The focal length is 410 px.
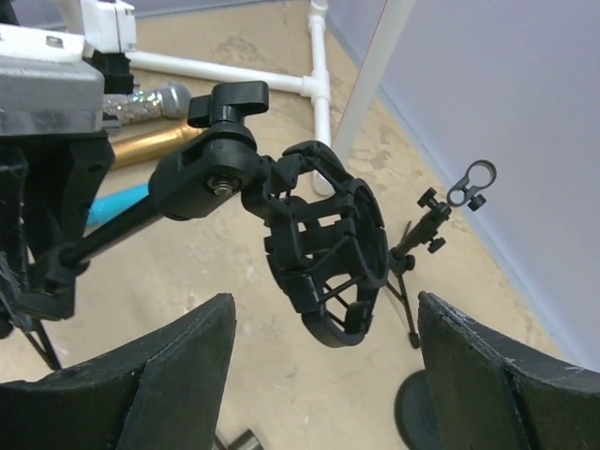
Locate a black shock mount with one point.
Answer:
[325, 248]

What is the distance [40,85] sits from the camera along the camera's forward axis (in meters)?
0.15

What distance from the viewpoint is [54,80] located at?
0.15 m

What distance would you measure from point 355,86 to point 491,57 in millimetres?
249

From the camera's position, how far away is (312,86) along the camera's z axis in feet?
2.22

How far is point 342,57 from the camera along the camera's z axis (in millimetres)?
774

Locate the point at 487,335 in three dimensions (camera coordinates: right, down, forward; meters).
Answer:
(0.046, 0.027, 0.096)

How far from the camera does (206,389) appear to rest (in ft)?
0.37

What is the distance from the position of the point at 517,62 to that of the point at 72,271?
0.55 meters

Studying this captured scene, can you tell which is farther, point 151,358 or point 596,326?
point 596,326

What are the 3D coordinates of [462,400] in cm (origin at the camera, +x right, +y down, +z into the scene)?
(4.0, 4.3, 9.5)

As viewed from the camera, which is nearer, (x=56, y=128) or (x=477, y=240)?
(x=56, y=128)

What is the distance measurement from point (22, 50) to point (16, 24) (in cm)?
9.6

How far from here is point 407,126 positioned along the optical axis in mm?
723

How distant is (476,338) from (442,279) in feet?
1.74

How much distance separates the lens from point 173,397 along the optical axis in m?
0.09

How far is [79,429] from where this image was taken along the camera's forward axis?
0.06m

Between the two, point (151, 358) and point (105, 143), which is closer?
point (151, 358)
